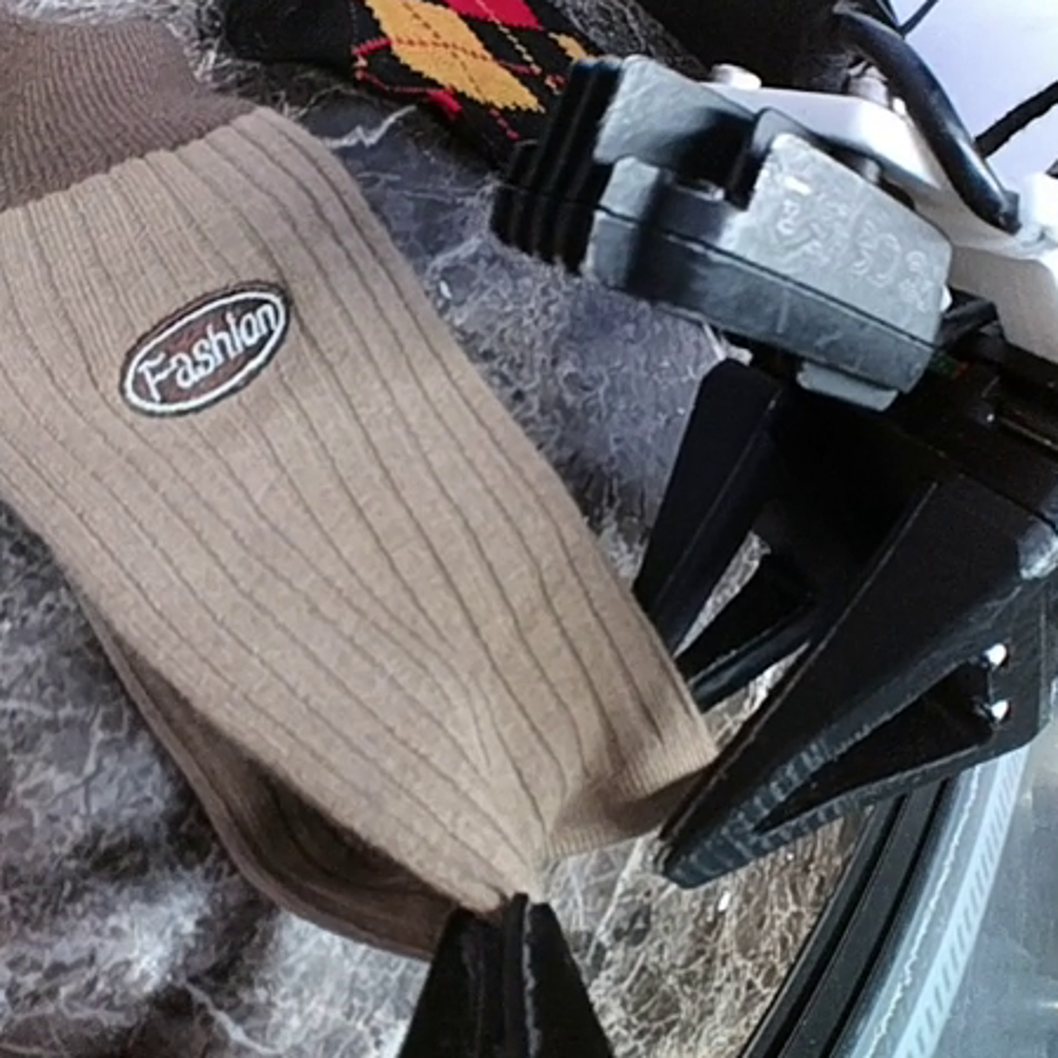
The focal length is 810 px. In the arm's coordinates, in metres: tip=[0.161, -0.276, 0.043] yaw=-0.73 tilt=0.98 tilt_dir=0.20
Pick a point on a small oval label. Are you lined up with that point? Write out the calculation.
Small oval label: at (213, 342)
Going straight down, the gripper lands at: (357, 901)
Offset right in the image ≈ -0.037 m
Offset up in the image ≈ 0.077 m
Image right, in the arm's axes = (cos(yaw), sin(yaw)) = (cos(-0.73), sin(-0.73)) = (0.745, -0.667)
Image up, in the arm's axes = (-sin(yaw), cos(yaw)) = (0.667, 0.745)
Move = offset right × image right + offset up × image up = -0.037 × (0.745, -0.667) + 0.077 × (0.667, 0.745) = (0.024, 0.082) m
Target = tip + move = (0.161, -0.276) + (0.024, 0.082) = (0.185, -0.194) m
Length of the move = √(0.024² + 0.082²) = 0.085 m
Lined up (within 0.02 m)? 0.085 ≥ 0.02, so no
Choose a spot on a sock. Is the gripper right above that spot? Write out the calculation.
Sock: at (166, 328)
Going straight down, the gripper lands at: (357, 901)
Offset right in the image ≈ -0.044 m
Offset up in the image ≈ 0.078 m
Image right, in the arm's axes = (cos(yaw), sin(yaw)) = (cos(-0.73), sin(-0.73)) = (0.745, -0.667)
Image up, in the arm's axes = (-sin(yaw), cos(yaw)) = (0.667, 0.745)
Move = offset right × image right + offset up × image up = -0.044 × (0.745, -0.667) + 0.078 × (0.667, 0.745) = (0.019, 0.087) m
Target = tip + move = (0.161, -0.276) + (0.019, 0.087) = (0.180, -0.189) m
Length of the move = √(0.019² + 0.087²) = 0.089 m
Lined up (within 0.02 m)? 0.089 ≥ 0.02, so no
